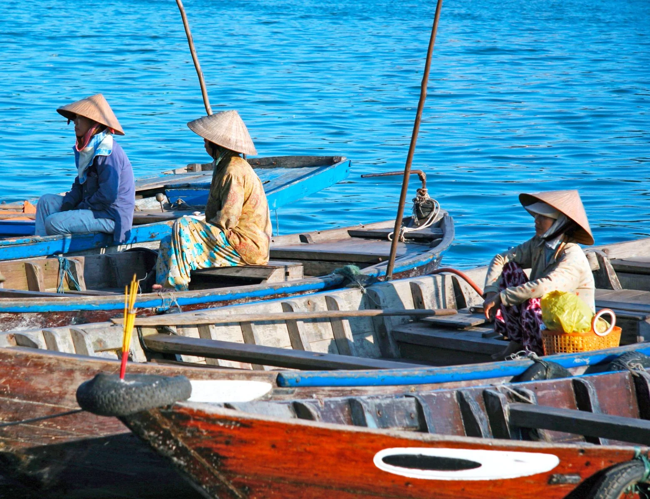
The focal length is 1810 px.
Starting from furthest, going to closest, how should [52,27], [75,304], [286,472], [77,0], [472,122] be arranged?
[77,0] → [52,27] → [472,122] → [75,304] → [286,472]

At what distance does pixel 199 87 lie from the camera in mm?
38531

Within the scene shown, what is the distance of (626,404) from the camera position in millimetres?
7957

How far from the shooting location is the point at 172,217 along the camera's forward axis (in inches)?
585

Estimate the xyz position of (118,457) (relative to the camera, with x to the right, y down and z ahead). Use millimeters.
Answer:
(-830, 836, 7289)

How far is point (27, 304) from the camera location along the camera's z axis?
970 centimetres

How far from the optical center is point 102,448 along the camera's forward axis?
725 cm

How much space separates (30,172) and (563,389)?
757 inches

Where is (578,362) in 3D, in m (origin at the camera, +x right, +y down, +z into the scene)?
(1.14, 0.51, 8.14)

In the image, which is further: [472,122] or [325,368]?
[472,122]

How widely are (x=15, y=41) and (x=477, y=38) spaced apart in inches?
538

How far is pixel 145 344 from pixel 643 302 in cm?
356

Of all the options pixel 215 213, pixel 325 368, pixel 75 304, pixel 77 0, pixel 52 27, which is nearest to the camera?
pixel 325 368

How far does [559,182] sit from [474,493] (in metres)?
19.1

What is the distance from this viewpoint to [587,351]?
8.23 meters

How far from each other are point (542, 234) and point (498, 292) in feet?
1.22

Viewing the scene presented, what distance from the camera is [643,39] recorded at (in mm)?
55469

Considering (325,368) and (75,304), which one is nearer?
(325,368)

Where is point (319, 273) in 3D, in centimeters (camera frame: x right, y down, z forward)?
(-4, 18, 1345)

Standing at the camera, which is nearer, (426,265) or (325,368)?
(325,368)

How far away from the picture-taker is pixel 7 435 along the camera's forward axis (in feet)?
23.7

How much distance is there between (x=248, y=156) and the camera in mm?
23328

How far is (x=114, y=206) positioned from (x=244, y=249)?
2.00 m
